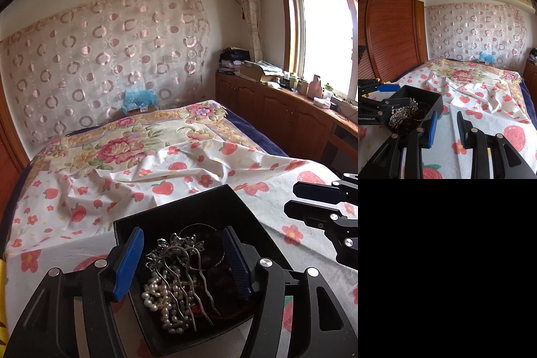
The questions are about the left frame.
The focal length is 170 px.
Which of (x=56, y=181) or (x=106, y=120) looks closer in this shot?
(x=56, y=181)

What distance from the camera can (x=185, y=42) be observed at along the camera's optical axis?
141.5 centimetres

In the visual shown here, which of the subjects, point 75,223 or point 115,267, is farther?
point 75,223

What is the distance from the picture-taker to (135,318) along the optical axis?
12.4 centimetres

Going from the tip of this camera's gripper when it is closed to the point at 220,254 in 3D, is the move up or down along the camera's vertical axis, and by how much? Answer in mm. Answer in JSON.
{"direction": "down", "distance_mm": 36}

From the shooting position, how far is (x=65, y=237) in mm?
449

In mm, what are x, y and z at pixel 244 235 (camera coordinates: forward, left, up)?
(158, -67, -57)

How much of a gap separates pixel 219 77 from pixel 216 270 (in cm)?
217.5

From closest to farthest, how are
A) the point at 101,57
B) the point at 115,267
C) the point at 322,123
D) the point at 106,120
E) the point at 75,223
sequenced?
the point at 115,267, the point at 75,223, the point at 322,123, the point at 101,57, the point at 106,120

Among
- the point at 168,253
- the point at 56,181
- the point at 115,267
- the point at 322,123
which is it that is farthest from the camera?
the point at 322,123

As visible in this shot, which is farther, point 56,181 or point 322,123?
point 322,123

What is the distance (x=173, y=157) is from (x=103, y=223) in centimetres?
43.7

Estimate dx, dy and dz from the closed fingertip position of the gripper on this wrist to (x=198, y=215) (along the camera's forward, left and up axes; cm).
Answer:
(5.3, -1.8, 0.1)

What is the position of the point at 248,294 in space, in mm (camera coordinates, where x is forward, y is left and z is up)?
(59, -31, -52)

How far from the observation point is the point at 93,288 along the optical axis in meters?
0.055

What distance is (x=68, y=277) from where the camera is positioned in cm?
6.1

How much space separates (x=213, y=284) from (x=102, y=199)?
51.0 centimetres

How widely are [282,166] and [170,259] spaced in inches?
16.55

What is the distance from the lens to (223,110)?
115.9 centimetres

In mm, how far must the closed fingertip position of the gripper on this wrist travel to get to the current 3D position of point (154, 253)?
49

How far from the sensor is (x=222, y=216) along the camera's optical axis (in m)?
0.185

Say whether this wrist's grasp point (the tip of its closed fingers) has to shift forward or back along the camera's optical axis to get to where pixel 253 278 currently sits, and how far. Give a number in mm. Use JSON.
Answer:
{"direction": "back", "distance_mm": 64}

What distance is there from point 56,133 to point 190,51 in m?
1.762

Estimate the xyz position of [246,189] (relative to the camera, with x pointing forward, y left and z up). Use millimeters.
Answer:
(249, -105, -15)

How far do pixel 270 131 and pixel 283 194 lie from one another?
4.646 ft

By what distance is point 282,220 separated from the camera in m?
0.201

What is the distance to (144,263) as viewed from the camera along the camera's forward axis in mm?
157
